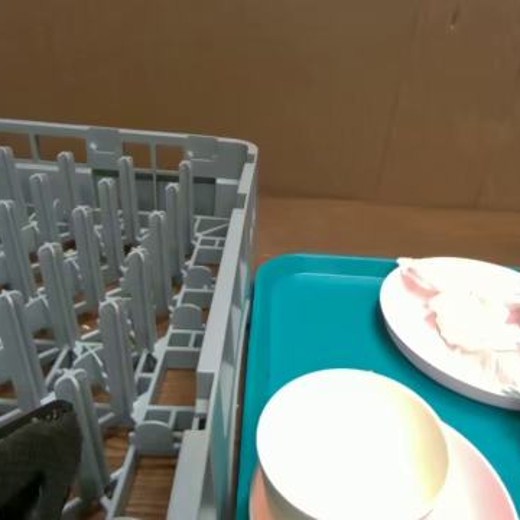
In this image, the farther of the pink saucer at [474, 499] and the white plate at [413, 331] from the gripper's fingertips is the white plate.
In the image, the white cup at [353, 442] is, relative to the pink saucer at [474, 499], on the left.
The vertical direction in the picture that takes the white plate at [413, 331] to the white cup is down.
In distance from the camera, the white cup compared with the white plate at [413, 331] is closer.
